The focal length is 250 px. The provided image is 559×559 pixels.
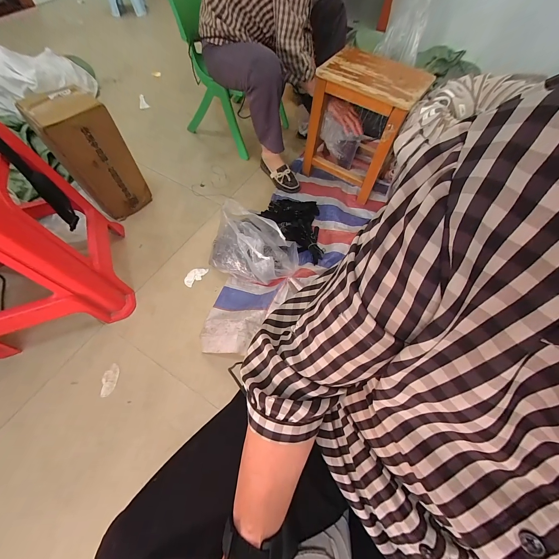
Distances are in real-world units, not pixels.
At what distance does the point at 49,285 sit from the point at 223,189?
0.73 meters

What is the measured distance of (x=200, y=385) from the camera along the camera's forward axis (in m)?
0.71

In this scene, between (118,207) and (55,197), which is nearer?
(55,197)

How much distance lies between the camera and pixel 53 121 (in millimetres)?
670

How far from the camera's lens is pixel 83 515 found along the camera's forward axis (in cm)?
56.7

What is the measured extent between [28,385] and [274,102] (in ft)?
3.60

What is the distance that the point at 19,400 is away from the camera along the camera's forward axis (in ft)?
2.25

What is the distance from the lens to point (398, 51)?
993 millimetres

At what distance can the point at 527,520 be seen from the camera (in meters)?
0.16

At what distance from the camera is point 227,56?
0.78 metres

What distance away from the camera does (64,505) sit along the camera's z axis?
57.4cm

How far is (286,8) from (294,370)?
3.253ft

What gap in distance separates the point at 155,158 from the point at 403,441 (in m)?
1.45

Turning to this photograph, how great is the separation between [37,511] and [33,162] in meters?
0.82

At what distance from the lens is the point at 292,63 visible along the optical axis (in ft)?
2.62

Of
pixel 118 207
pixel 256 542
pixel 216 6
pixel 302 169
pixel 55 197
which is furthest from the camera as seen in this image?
pixel 302 169

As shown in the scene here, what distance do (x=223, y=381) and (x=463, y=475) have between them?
637mm

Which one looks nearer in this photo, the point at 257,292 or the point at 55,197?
the point at 55,197

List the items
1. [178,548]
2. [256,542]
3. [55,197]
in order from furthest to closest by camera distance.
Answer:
1. [55,197]
2. [178,548]
3. [256,542]

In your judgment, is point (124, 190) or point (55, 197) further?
point (124, 190)

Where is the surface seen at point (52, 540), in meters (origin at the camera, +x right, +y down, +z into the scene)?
(-0.502, 0.578, 0.546)

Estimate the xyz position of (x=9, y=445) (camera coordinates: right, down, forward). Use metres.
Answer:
(-0.695, 0.428, 0.636)

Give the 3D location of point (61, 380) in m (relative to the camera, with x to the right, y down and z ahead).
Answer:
(-0.632, 0.291, 0.714)
